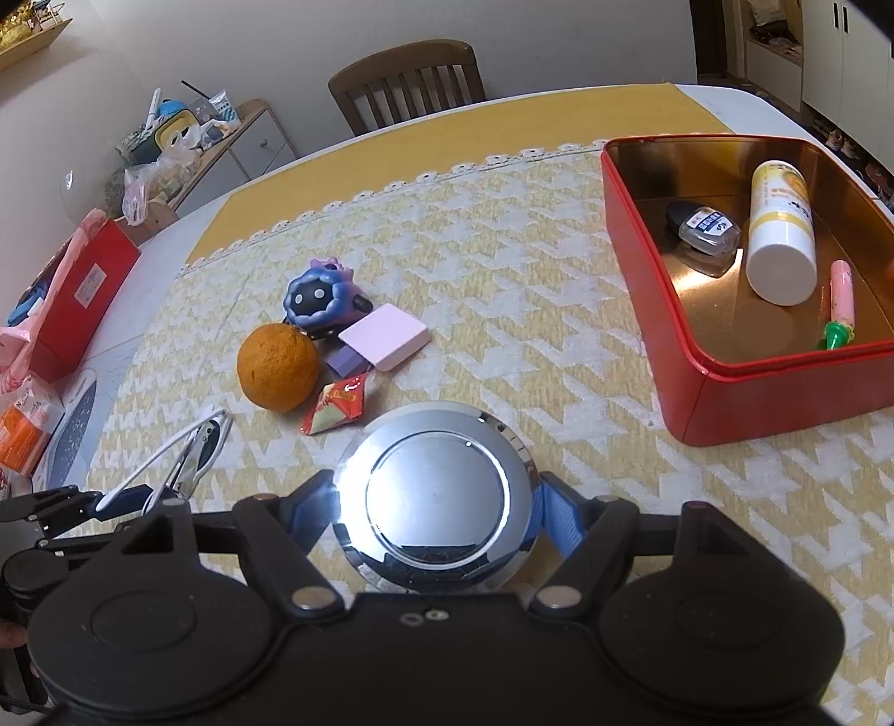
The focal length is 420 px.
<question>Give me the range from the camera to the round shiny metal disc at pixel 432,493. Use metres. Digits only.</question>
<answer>0.119</answer>
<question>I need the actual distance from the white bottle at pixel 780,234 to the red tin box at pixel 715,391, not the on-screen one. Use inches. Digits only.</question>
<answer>4.4</answer>
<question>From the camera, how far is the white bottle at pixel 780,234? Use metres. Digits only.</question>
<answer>0.150</answer>
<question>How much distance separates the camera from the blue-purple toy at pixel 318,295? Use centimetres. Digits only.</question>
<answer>24.7</answer>
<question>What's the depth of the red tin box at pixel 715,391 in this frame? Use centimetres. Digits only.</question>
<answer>12.8</answer>
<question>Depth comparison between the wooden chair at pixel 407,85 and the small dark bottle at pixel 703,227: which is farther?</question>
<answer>wooden chair</answer>
